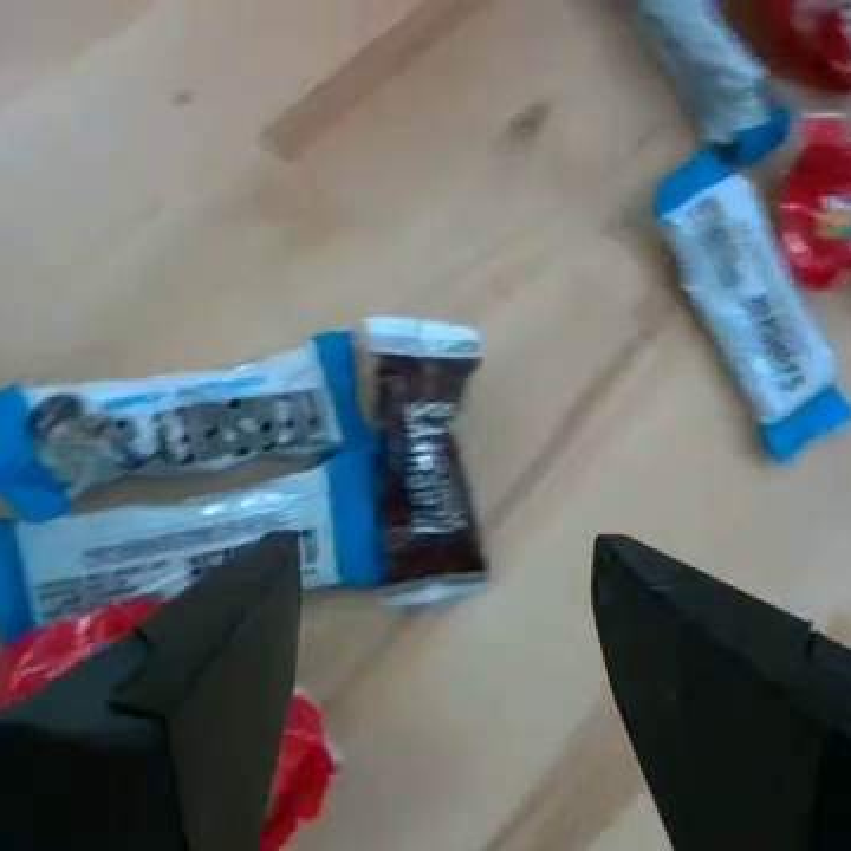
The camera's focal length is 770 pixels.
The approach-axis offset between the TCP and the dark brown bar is 8 centimetres.
